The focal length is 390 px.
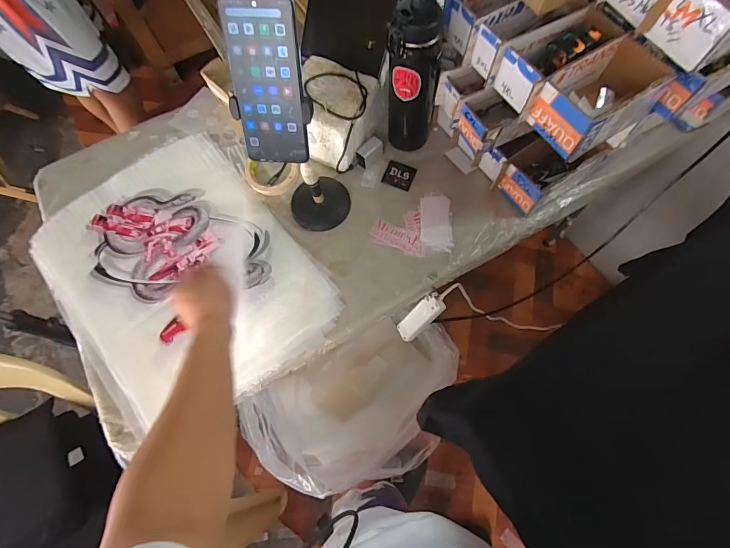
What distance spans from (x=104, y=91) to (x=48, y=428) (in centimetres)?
102.0

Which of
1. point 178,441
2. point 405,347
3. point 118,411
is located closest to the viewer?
point 178,441

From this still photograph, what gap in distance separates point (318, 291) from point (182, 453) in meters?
0.351

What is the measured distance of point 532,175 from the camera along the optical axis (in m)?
0.722

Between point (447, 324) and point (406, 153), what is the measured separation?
79.9 centimetres

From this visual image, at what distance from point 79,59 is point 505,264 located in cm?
148.9

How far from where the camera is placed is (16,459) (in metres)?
0.700

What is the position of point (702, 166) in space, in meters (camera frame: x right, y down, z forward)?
(0.814, -0.260, 0.907)

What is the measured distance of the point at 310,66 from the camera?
71.0 centimetres

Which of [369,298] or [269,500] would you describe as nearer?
[369,298]

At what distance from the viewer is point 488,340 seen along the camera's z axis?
4.643 ft

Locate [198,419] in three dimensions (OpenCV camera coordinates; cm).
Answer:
(-16.7, 14.6, 39.8)

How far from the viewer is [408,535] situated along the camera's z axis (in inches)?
18.29

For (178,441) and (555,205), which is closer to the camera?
(178,441)

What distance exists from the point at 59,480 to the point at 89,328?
0.278 m

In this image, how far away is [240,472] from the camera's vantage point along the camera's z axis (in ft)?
4.105

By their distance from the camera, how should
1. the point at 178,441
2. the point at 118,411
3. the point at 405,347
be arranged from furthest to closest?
the point at 405,347 > the point at 118,411 > the point at 178,441

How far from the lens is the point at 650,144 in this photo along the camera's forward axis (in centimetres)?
77.9

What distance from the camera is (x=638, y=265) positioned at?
60.4cm

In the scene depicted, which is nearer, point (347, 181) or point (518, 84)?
point (518, 84)

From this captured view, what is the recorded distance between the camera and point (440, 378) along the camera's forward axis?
87.3 cm

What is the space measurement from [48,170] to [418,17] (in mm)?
785

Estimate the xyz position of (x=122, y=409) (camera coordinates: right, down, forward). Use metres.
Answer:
(-0.377, 0.212, 0.622)
